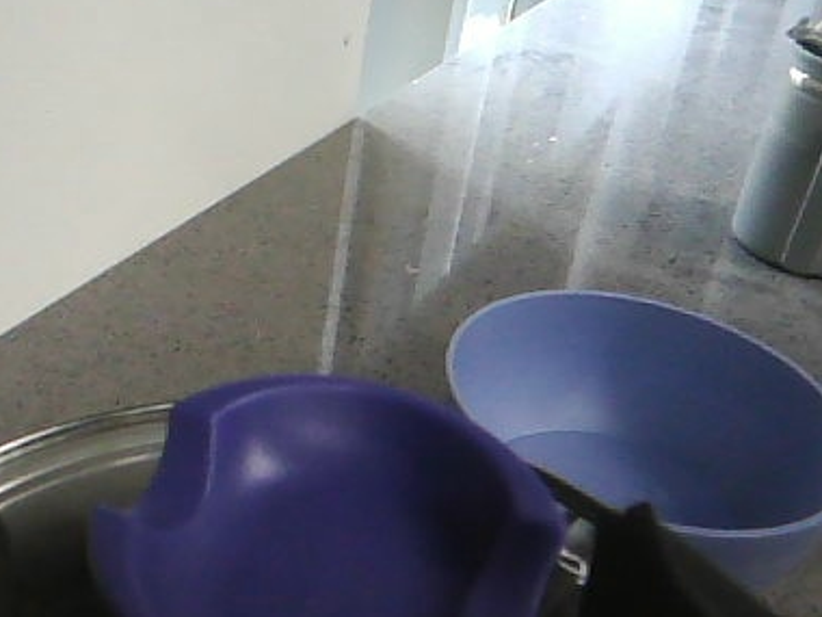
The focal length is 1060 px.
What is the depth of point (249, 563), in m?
0.132
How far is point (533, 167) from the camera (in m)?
0.735
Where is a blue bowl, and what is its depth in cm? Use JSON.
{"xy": [332, 561], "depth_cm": 13.4}
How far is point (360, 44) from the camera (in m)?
0.749
